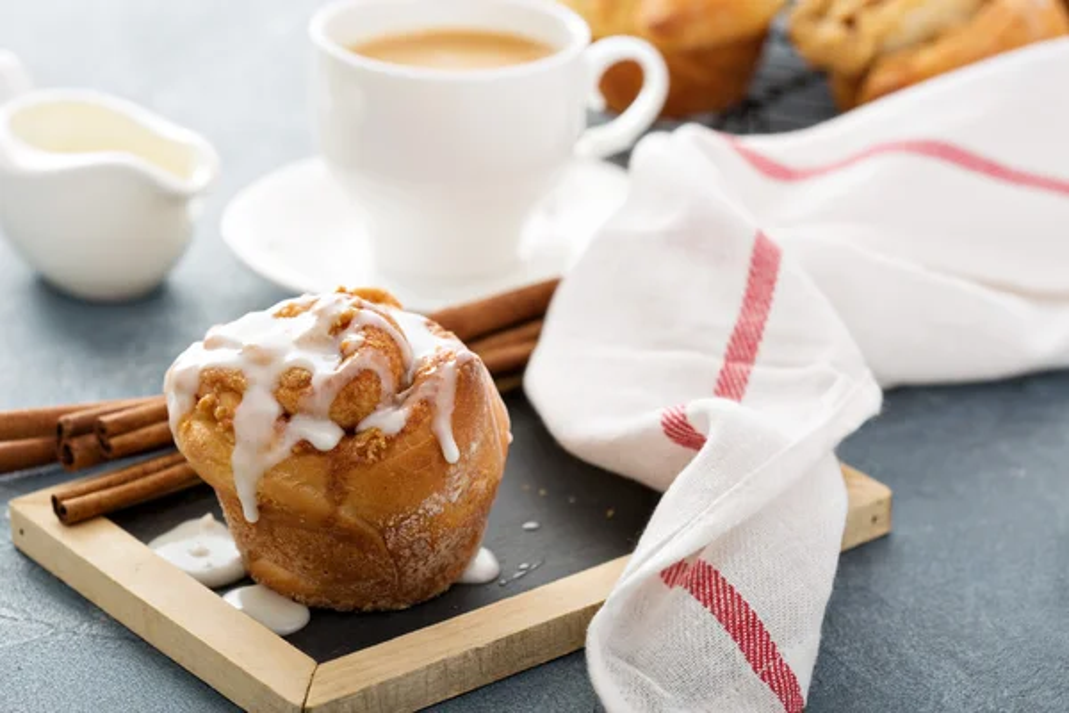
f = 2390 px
Question: Please verify whether the lens is less than 12 inches from the cinnamon stick at (125, 494).
Answer: no

Question: What's the depth to the white saucer at (339, 248)? Give it in inches.
Answer: 31.8

Question: From this vantage point, how far off is point (715, 608)? Give it in inches.
Answer: 23.0

Question: So how far away from us is point (458, 590) in this picture? Give it in inches.
Answer: 24.2

Question: Quick one: depth of point (414, 134)? Give it in inches.
Answer: 29.5

